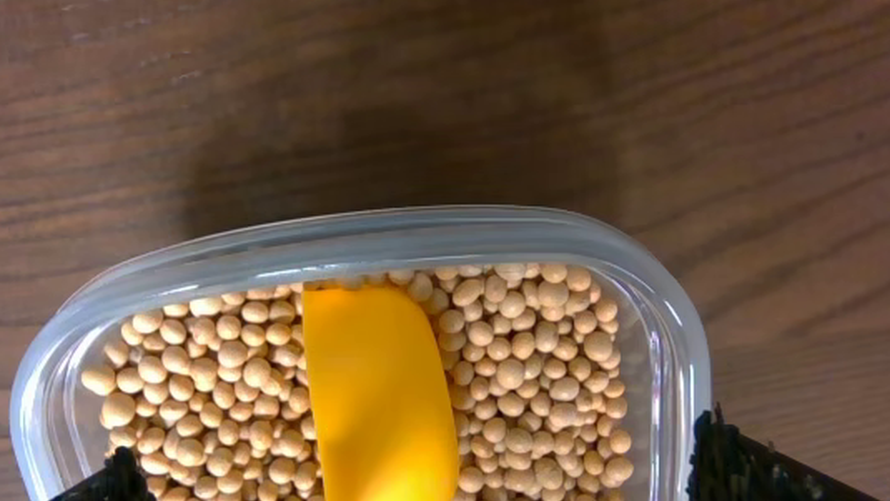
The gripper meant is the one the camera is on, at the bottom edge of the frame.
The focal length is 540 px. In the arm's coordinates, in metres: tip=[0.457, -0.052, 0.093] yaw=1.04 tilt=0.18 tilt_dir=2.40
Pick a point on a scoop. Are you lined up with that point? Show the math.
Scoop: at (376, 373)
Going straight down, the gripper lands at: (397, 400)
Offset right in the picture ~ -0.005 m
Offset up in the picture ~ 0.007 m
Picture right, in the arm's axes = (cos(yaw), sin(yaw)) = (cos(1.04), sin(1.04)) = (0.506, 0.862)
Picture up, in the arm's axes = (-sin(yaw), cos(yaw)) = (-0.862, 0.506)
Move = offset right * picture right + offset up * picture up = -0.005 * (0.506, 0.862) + 0.007 * (-0.862, 0.506) = (-0.009, -0.001) m
Goal = tip + move = (0.457, -0.052) + (-0.009, -0.001) = (0.448, -0.053) m
Distance to move = sqrt((-0.009)**2 + (-0.001)**2) = 0.009 m
Lined up (within 0.02 m)? 0.009 < 0.02, so yes
